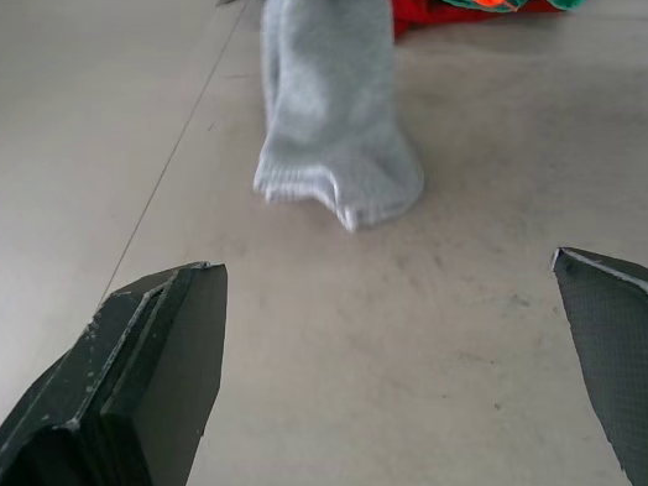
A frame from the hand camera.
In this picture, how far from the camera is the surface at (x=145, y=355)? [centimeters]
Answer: It's roughly 6.5 centimeters from the lens.
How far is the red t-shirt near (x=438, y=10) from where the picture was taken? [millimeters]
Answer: 361 millimeters.
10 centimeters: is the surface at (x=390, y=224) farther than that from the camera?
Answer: Yes.
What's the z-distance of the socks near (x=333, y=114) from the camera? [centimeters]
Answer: Estimated at 27.6 centimeters.
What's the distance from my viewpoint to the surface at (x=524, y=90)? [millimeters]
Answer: 317 millimeters from the camera.
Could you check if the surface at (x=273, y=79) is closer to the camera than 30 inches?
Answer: Yes.
